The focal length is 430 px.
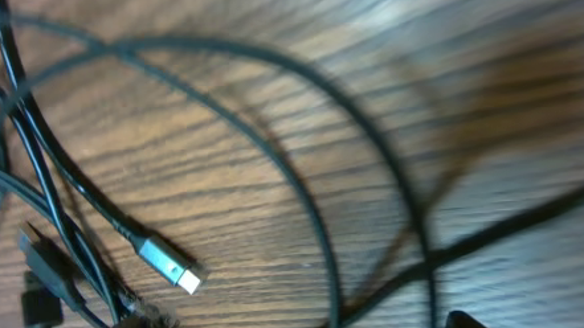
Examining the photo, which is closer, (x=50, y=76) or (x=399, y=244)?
(x=399, y=244)

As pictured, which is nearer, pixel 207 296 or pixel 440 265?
pixel 440 265

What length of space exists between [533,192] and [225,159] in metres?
0.101

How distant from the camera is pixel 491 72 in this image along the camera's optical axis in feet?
0.378

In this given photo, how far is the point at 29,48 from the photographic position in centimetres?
17.5

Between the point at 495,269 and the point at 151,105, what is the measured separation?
0.434 feet

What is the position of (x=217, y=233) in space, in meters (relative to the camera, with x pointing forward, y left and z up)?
(0.170, 0.029, -0.027)

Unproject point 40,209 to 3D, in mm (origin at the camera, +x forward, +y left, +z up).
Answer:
(202, 116, -21)

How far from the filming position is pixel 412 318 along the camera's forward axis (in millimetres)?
149

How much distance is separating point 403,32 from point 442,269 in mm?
76

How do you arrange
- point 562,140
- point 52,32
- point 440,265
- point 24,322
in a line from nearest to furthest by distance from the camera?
point 562,140 → point 440,265 → point 52,32 → point 24,322

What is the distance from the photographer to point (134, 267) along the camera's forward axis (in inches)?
7.65

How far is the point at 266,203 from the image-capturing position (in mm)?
157

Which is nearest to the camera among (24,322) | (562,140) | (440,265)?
(562,140)

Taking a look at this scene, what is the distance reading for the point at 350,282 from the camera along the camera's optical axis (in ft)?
0.504

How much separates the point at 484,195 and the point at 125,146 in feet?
0.437

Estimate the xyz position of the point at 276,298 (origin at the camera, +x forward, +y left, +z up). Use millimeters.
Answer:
(169, 6, -53)

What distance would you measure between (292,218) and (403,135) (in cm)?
5.1

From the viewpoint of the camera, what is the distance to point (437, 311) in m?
0.144

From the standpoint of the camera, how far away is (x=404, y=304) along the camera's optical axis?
0.148 metres

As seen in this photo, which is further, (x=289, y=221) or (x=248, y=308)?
(x=248, y=308)

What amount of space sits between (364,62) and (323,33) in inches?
0.60

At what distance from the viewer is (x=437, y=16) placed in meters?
0.116
